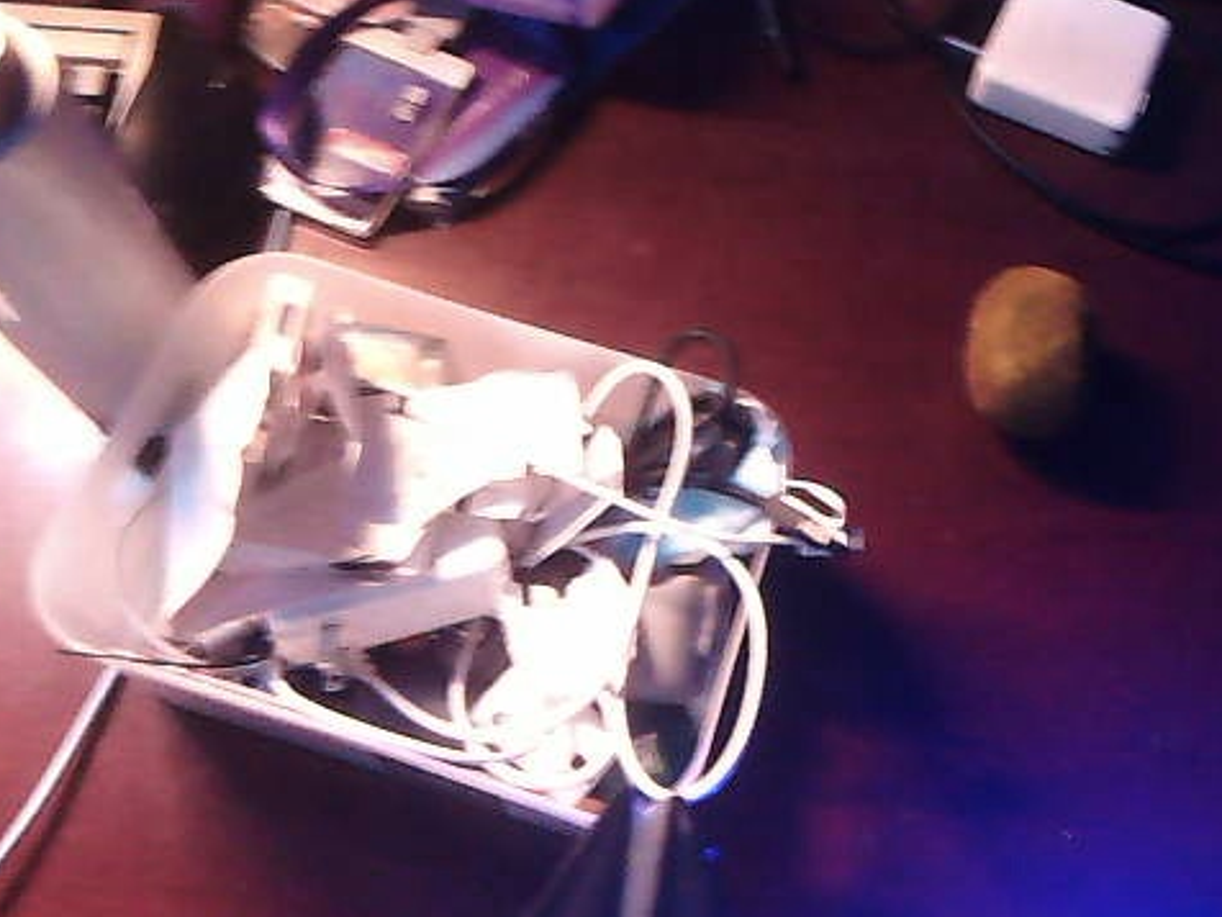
<question>Can you estimate how wide the kiwi actually is?
Options: 51 mm | 11 mm | 24 mm</question>
<answer>51 mm</answer>
<question>Report the depth value at the box.
Options: 182 mm | 38 mm | 398 mm | 83 mm</question>
<answer>398 mm</answer>
<question>Please, the length of the kiwi?
Options: 134 mm | 73 mm</question>
<answer>73 mm</answer>
